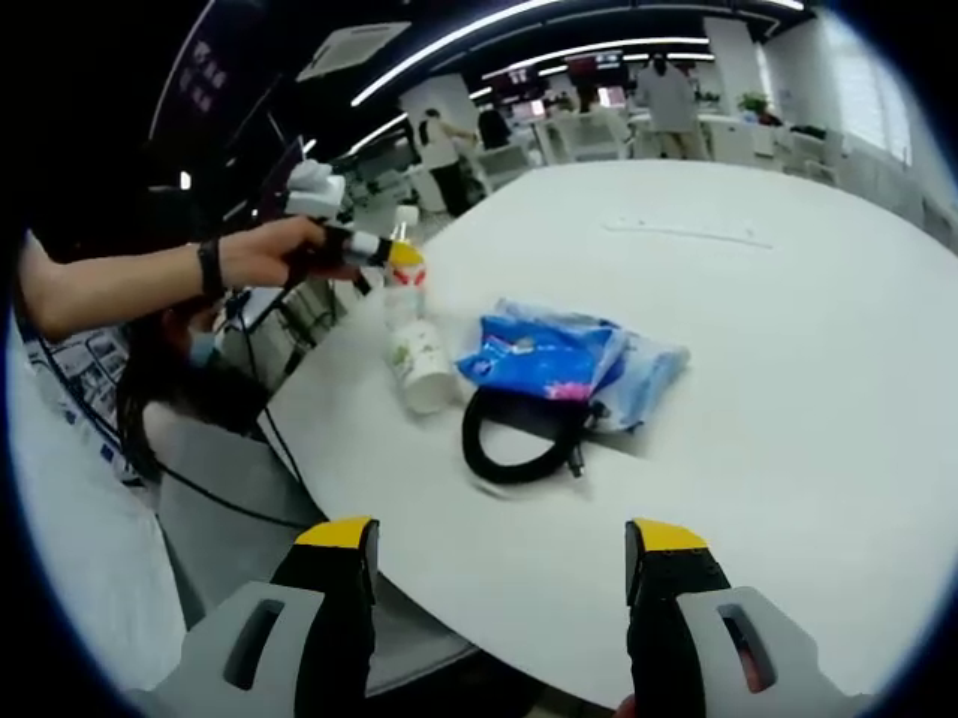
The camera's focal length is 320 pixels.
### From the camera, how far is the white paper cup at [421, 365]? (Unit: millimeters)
299 millimeters.

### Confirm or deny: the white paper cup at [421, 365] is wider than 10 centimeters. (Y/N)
N.

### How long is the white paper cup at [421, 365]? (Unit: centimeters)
9.7 centimeters.

